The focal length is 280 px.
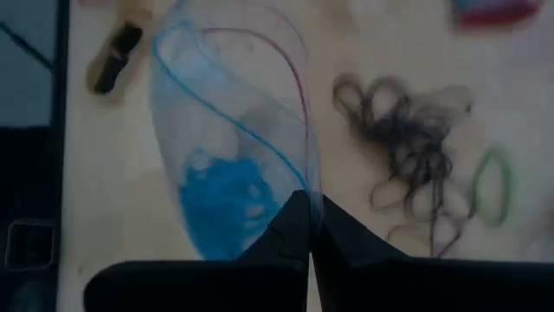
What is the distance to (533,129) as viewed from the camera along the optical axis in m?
0.282

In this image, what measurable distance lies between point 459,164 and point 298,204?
0.256 metres

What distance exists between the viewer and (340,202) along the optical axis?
280 mm

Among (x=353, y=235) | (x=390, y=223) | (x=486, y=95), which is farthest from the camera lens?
(x=486, y=95)

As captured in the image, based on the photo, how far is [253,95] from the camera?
33.1 centimetres

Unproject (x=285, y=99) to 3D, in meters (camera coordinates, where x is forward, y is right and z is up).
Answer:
(0.324, 0.007, 0.068)

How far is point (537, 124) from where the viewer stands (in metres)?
0.283

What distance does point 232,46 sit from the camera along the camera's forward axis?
0.356 metres

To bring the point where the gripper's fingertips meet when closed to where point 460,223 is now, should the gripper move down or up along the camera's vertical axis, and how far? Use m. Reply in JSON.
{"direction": "down", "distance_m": 0.042}

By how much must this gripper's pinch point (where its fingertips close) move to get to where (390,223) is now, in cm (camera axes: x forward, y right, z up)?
(15.9, 9.6, -4.4)

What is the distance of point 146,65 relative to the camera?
1.168 ft

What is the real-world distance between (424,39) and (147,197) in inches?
14.33

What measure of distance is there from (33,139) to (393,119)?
428 mm

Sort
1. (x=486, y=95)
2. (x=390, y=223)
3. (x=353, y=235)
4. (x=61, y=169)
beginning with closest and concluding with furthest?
(x=353, y=235) → (x=390, y=223) → (x=486, y=95) → (x=61, y=169)

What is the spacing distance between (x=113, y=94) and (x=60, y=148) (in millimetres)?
90

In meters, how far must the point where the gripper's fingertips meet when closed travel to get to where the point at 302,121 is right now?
0.212

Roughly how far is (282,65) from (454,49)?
0.654 ft

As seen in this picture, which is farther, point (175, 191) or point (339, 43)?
point (339, 43)

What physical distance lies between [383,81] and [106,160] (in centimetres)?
33.1

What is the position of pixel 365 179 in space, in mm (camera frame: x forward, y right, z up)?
(284, 87, -22)

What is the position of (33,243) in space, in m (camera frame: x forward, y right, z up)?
(0.263, -0.232, -0.080)

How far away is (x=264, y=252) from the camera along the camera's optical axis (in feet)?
0.203

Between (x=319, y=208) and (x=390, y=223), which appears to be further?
(x=390, y=223)

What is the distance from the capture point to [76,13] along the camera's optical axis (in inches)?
15.95

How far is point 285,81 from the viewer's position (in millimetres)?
332

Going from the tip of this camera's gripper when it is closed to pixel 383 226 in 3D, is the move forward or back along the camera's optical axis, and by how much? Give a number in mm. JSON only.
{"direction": "forward", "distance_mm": 159}
